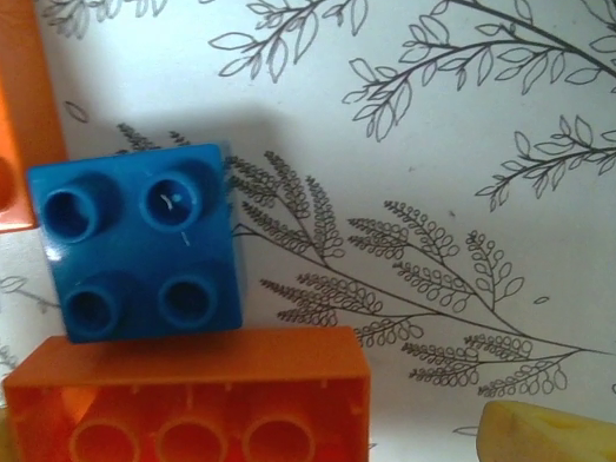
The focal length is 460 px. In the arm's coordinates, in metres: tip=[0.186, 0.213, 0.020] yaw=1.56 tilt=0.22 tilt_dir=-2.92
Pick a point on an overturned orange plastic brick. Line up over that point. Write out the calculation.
Overturned orange plastic brick: pixel (189, 428)
Going straight down, the gripper lands at: (259, 426)
Gap right in the picture ≈ -0.013 m
Gap up in the picture ≈ 0.003 m
Picture right, in the arm's axes = (cos(yaw), sin(yaw)) = (cos(1.56), sin(1.56)) = (0.011, 1.000)
Picture up, in the arm's axes = (-sin(yaw), cos(yaw)) = (-1.000, 0.011)
Move = gap right × picture right + gap up × picture up = -0.013 × (0.011, 1.000) + 0.003 × (-1.000, 0.011) = (-0.003, -0.013) m
Goal = tip + move = (0.186, 0.213) + (-0.003, -0.013) = (0.183, 0.200) m
Distance to move = √((-0.003)² + (-0.013)²) = 0.013 m
Lined up before the move (within 0.02 m)? 0.013 < 0.02, so yes
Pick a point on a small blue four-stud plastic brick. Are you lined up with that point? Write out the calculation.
Small blue four-stud plastic brick: pixel (141, 242)
Going straight down, the gripper lands at: (259, 426)
Gap right in the picture ≈ -0.017 m
Gap up in the picture ≈ 0.041 m
Picture right, in the arm's axes = (cos(yaw), sin(yaw)) = (cos(1.56), sin(1.56)) = (0.011, 1.000)
Picture up, in the arm's axes = (-sin(yaw), cos(yaw)) = (-1.000, 0.011)
Move = gap right × picture right + gap up × picture up = -0.017 × (0.011, 1.000) + 0.041 × (-1.000, 0.011) = (-0.041, -0.017) m
Goal = tip + move = (0.186, 0.213) + (-0.041, -0.017) = (0.145, 0.196) m
Distance to move = √((-0.041)² + (-0.017)²) = 0.044 m
Lined up (within 0.02 m)? 0.044 ≥ 0.02, so no
